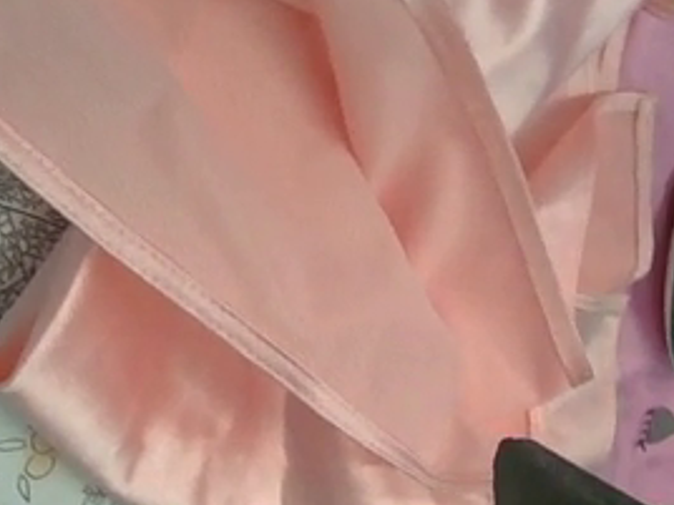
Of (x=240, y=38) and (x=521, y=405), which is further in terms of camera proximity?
(x=521, y=405)

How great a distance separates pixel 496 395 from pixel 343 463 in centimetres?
6.1

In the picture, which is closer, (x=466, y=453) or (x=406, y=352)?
(x=406, y=352)

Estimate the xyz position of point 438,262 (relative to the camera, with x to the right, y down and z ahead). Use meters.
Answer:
(0.031, 0.004, 0.313)

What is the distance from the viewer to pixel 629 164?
1.351 ft

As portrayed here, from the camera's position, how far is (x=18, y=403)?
0.755 feet

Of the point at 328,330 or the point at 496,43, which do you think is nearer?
the point at 328,330

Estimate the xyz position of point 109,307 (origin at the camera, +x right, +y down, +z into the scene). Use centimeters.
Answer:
(-5.7, 1.4, 24.2)

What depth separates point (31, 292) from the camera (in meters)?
0.238

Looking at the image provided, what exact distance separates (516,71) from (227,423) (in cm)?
14.4

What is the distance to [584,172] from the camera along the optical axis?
373 millimetres

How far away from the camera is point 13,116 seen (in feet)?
0.648

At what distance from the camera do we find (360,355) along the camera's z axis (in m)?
0.269

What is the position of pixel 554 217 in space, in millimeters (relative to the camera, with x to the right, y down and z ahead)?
(78, -12, 367)

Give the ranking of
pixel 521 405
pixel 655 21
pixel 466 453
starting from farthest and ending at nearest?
1. pixel 655 21
2. pixel 521 405
3. pixel 466 453

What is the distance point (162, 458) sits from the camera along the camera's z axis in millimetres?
276

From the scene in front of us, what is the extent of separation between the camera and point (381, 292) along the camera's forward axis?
0.917 feet

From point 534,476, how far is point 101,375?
5.61 inches

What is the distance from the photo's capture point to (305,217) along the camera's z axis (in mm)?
263

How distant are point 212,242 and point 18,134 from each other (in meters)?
0.054

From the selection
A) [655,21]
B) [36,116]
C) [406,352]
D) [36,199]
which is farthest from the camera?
[655,21]

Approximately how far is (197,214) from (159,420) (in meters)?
0.070
